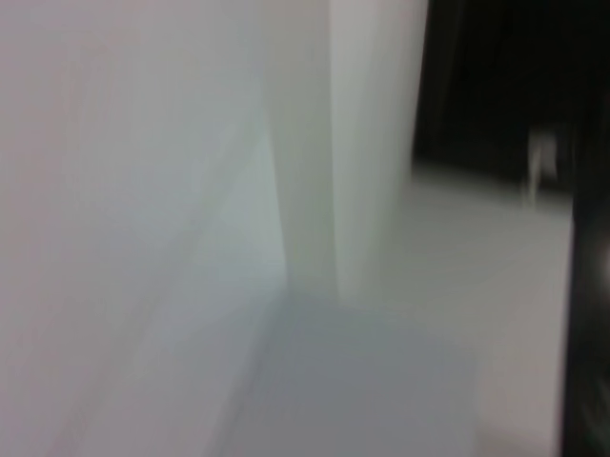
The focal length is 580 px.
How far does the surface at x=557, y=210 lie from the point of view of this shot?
About 96.9 inches

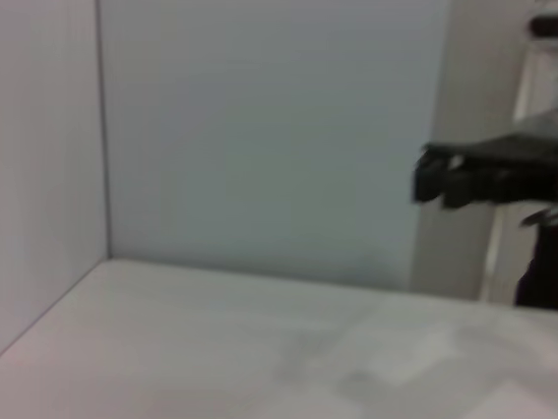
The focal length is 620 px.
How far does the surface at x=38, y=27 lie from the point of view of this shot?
About 21.8 inches

